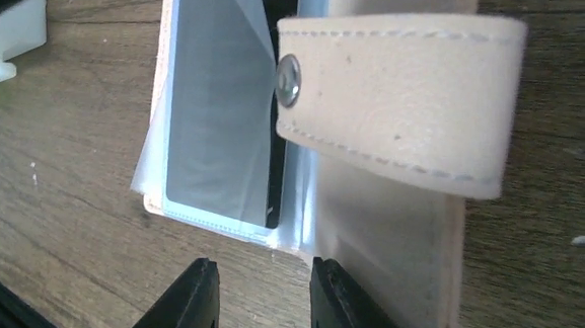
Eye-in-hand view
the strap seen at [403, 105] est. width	0.022 meters
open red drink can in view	No
